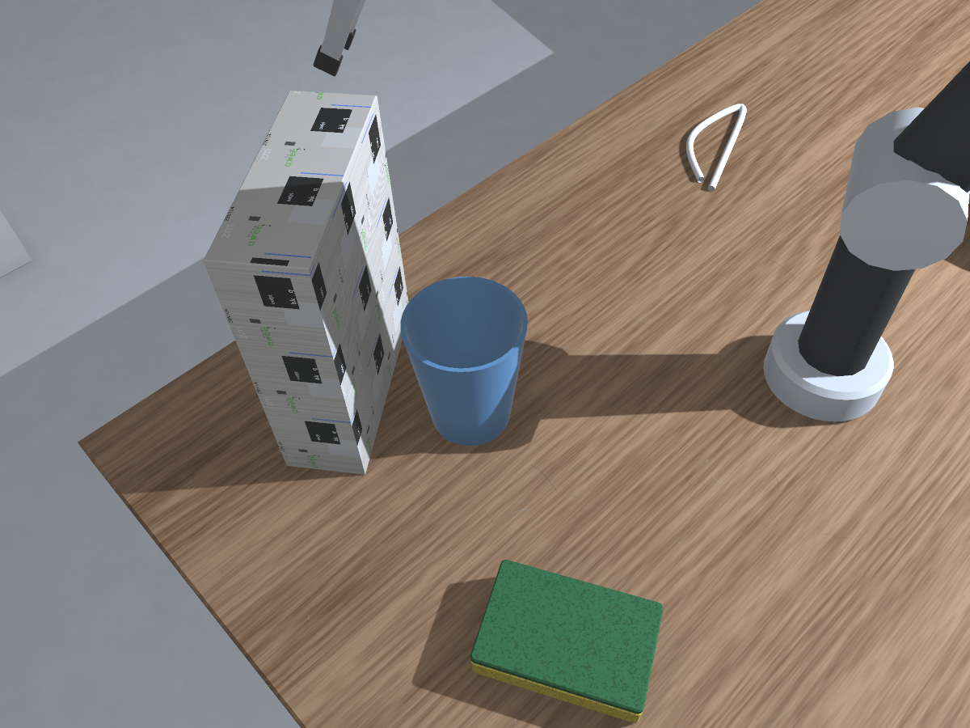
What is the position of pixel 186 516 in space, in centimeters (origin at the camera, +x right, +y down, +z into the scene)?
(-21.0, 10.7, 58.9)

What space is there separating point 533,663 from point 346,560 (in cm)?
14.8

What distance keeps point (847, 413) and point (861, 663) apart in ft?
0.590

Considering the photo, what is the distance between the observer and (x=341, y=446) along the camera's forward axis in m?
0.578

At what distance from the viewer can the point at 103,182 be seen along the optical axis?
6.722 feet

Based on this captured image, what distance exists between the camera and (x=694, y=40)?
235.8 centimetres

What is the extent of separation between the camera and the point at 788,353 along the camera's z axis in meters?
0.618

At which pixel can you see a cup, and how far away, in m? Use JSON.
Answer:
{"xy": [466, 340], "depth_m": 0.619}

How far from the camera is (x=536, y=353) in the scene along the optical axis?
2.203 feet

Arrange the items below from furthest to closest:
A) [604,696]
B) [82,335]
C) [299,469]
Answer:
[82,335] > [299,469] > [604,696]

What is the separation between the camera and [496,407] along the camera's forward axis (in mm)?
581

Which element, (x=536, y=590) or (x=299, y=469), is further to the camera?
(x=299, y=469)

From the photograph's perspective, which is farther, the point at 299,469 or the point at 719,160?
the point at 719,160

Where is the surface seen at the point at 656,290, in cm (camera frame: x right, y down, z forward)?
(14.6, -6.2, 71.0)

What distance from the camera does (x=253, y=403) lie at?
64.9cm

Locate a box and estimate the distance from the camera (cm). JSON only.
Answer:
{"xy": [316, 278], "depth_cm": 45.7}

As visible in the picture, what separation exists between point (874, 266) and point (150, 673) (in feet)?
3.956

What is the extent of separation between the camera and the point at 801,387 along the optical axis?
23.74 inches

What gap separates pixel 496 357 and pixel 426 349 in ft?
0.180
